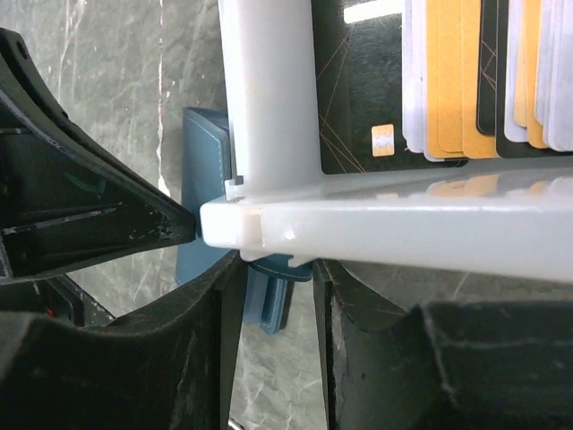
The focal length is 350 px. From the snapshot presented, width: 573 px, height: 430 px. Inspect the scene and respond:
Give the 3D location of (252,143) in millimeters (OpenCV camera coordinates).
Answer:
(-14, -23, 119)

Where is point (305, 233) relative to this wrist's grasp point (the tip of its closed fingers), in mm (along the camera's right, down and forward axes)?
(5, -13, -86)

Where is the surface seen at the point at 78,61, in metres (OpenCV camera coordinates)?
(-0.180, -0.127, 0.292)

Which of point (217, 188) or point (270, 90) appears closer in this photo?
point (270, 90)

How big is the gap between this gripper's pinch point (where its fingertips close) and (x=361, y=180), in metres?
0.046

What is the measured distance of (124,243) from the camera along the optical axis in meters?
0.172

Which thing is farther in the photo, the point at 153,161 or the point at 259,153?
the point at 153,161

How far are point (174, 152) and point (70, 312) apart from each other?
24.9 cm

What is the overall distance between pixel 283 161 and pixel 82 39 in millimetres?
259

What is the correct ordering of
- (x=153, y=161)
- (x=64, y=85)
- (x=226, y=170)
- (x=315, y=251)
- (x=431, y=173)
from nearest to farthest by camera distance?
(x=315, y=251), (x=431, y=173), (x=226, y=170), (x=153, y=161), (x=64, y=85)

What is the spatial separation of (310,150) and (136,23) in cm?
17.5

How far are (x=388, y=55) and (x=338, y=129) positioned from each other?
0.031 meters

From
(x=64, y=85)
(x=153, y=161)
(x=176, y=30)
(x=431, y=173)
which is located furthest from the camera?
(x=64, y=85)

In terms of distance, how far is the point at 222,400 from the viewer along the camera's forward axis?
8.9 cm

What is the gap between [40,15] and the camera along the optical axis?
328 mm

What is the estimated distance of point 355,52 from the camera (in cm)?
13.0

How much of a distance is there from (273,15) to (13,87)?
10.2cm

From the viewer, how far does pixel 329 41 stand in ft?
0.445

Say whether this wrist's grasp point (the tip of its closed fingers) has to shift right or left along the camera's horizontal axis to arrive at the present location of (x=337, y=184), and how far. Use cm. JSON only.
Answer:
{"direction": "right", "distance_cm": 1.9}

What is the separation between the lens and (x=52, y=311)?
38.9 cm

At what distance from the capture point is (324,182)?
137 millimetres

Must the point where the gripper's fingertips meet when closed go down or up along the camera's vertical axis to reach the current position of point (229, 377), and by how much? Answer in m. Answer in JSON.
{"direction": "down", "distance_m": 0.027}

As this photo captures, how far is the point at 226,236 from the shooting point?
0.257ft

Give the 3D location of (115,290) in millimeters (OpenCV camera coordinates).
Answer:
(-155, 68, 306)

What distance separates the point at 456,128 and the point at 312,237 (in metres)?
0.065

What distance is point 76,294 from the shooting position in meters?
0.363

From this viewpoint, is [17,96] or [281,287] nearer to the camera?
[17,96]
